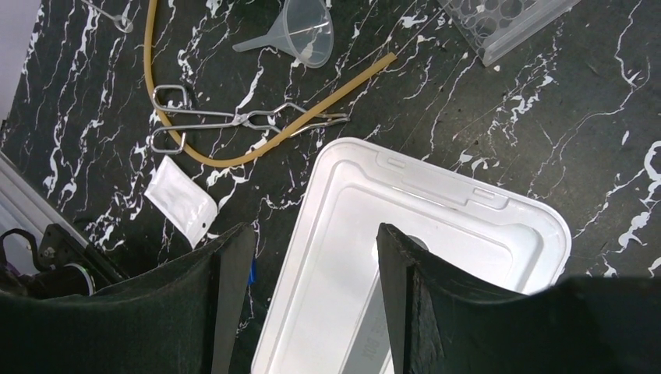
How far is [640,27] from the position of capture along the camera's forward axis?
0.233 meters

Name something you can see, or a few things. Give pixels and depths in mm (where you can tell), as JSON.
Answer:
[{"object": "clear rack", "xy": [507, 19]}, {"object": "tubing", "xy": [231, 164], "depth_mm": 357}, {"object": "funnel", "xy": [308, 35], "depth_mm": 317}]

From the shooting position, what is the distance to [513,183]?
269mm

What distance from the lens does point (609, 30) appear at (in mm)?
239

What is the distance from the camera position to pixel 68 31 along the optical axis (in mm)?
432

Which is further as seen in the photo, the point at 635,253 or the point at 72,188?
the point at 72,188

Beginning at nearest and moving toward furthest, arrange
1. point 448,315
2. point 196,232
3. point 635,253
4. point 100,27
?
point 448,315, point 635,253, point 196,232, point 100,27

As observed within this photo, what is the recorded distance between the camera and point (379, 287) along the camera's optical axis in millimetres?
299

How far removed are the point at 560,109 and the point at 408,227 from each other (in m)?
0.147

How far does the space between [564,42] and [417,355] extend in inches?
10.63

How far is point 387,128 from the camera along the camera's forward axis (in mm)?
300

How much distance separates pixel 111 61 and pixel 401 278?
1.512ft

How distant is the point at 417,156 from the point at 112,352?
26.8 centimetres

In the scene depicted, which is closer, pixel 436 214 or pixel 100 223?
pixel 436 214

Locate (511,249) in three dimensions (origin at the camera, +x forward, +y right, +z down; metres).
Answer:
(0.261, 0.140, 0.046)

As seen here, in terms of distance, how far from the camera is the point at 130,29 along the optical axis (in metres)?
0.394

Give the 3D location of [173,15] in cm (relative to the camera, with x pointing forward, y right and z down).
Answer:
(37.1, -17.5, -19.3)

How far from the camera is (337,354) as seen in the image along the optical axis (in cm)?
31.8
